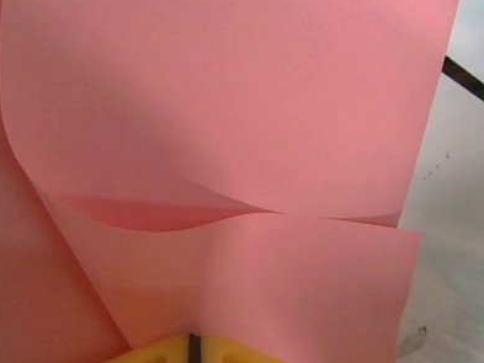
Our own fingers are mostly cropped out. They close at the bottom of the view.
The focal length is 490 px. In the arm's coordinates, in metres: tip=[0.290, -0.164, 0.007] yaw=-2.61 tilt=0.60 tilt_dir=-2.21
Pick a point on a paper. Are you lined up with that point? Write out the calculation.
Paper: pixel (212, 55)
Spot straight below the gripper: (190, 356)
Offset right in the picture ≈ 0.004 m
Offset up in the picture ≈ 0.057 m
Picture right, in the arm's axes = (cos(yaw), sin(yaw)) = (cos(-2.61), sin(-2.61)) = (-0.862, -0.507)
Picture up, in the arm's axes = (-sin(yaw), cos(yaw)) = (0.507, -0.862)
Move = offset right * picture right + offset up * picture up = 0.004 * (-0.862, -0.507) + 0.057 * (0.507, -0.862) = (0.025, -0.051) m
Target = tip + move = (0.290, -0.164) + (0.025, -0.051) = (0.315, -0.215) m
Distance to move = sqrt(0.025^2 + (-0.051)^2) = 0.057 m
Lined up (within 0.02 m)? 0.057 >= 0.02, so no
